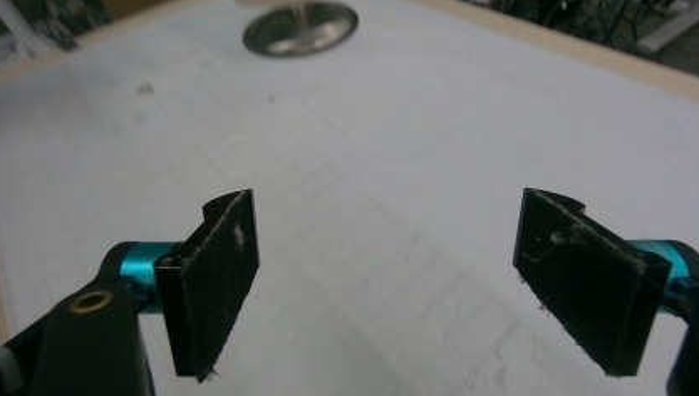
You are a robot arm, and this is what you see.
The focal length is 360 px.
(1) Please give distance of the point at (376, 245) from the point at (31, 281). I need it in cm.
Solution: Roughly 24.8cm
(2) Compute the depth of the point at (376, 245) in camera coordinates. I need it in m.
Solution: Roughly 0.243m
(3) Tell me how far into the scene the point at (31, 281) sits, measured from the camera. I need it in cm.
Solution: Roughly 25.8cm
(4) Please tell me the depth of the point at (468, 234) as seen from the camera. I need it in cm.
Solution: Roughly 24.1cm
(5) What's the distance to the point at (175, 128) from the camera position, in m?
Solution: Roughly 0.355m
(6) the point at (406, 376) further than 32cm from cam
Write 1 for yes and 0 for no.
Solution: 0
